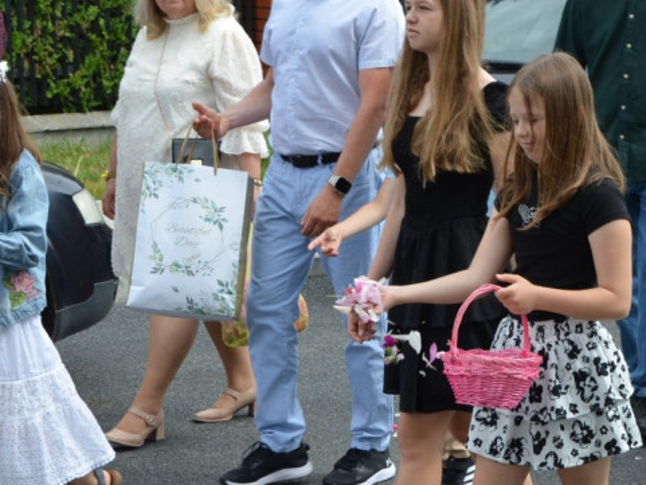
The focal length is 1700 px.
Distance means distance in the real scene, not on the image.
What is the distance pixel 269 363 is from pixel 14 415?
1073 mm

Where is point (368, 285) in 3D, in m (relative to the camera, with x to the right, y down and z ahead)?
(0.11, 0.11, 4.21)

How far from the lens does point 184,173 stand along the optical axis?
5.93m

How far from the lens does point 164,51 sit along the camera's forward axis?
653 centimetres

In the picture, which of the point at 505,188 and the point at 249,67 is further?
the point at 249,67

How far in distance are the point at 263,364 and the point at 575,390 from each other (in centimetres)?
184

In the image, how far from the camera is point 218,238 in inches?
232

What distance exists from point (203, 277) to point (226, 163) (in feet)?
2.75

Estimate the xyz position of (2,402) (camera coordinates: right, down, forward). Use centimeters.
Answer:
(-94, 47, 501)

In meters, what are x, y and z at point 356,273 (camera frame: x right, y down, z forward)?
(0.11, 0.10, 5.76)

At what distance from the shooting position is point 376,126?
5.52 meters

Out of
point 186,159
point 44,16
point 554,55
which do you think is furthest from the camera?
point 44,16

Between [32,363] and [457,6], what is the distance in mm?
1634

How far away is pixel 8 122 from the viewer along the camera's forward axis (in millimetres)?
5054

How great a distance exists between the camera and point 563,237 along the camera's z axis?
4135mm

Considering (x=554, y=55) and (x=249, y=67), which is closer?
(x=554, y=55)

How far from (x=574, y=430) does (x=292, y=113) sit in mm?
1969

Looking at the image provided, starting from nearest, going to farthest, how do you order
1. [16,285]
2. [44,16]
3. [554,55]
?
1. [554,55]
2. [16,285]
3. [44,16]

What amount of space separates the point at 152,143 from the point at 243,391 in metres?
1.11

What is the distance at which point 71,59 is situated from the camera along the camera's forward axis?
14263mm

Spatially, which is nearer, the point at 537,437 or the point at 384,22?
the point at 537,437

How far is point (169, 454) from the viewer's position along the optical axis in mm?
6346

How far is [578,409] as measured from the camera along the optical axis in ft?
13.6
